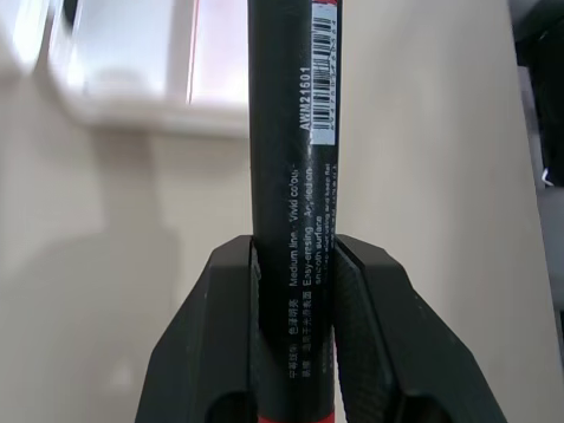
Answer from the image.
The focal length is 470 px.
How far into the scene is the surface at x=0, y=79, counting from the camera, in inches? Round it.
6 in
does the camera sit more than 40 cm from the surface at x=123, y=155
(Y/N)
N
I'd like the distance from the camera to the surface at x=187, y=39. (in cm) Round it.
17 cm
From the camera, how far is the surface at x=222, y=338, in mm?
65 mm
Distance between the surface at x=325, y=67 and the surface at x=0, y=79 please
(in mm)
134 mm
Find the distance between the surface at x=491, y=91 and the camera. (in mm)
198 mm
